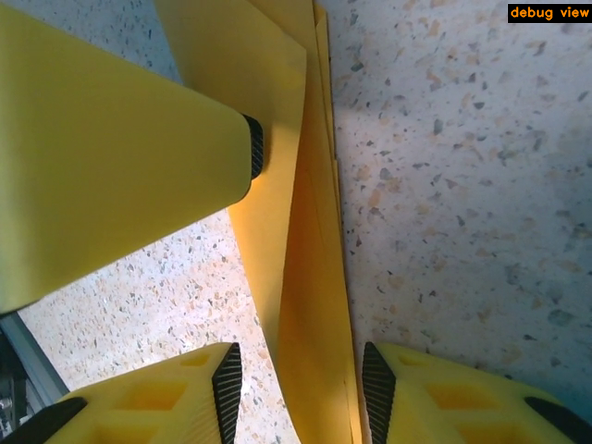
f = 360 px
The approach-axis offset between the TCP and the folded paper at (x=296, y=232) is 2.3 centimetres.
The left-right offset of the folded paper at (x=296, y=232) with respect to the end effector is 0.2 centimetres left.
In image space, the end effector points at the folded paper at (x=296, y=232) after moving up.
